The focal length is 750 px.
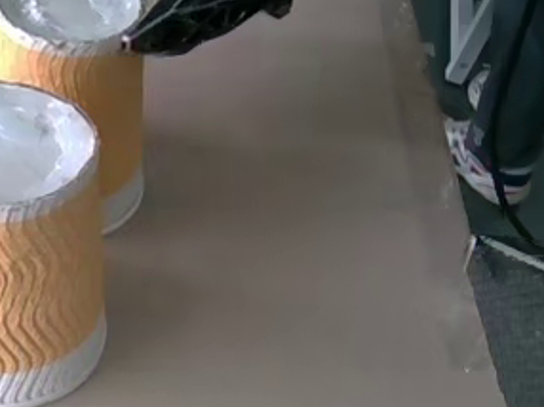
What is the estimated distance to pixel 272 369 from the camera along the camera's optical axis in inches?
10.28

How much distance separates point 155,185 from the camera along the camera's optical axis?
1.016 feet

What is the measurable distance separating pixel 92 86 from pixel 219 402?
113 millimetres

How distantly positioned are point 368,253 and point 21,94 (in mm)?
158

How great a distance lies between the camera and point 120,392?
0.788ft

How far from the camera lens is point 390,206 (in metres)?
0.334

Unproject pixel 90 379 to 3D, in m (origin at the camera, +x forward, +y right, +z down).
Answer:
(0.240, -0.059, 0.058)

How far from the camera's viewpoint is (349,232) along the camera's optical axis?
31.6 cm

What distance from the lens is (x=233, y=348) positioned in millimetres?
263

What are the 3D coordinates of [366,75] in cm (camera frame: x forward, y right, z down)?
(39.6, 4.6, -6.5)

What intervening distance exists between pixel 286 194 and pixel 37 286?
0.479 ft

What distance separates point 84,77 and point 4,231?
0.077 m

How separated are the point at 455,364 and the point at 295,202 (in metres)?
0.090

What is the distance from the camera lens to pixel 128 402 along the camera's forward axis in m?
0.239

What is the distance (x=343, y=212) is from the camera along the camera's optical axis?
0.324 m

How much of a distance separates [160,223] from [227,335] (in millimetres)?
56

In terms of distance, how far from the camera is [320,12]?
0.429 meters

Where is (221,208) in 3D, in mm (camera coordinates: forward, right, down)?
(310, -21, 2)
